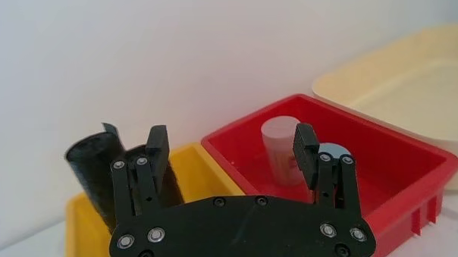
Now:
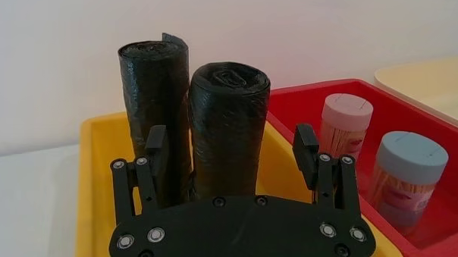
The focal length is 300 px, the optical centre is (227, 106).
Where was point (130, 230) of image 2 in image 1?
on the gripper
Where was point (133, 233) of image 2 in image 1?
on the gripper
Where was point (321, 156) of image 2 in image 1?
on the gripper
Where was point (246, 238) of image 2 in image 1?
on the gripper
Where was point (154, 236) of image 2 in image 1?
on the gripper
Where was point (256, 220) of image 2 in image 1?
on the gripper
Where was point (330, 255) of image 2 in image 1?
on the gripper
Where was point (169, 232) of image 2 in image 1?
on the gripper
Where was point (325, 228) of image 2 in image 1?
on the gripper
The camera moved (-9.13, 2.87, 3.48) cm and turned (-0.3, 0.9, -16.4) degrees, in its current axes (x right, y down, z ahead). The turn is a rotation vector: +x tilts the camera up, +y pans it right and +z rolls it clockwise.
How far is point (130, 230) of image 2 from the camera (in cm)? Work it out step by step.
Same point in image 1: it moves with the camera, so can't triangulate
Depth ≈ 11.1 cm
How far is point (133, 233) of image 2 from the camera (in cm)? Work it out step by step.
Same point in image 1: it moves with the camera, so can't triangulate
Depth ≈ 11.0 cm
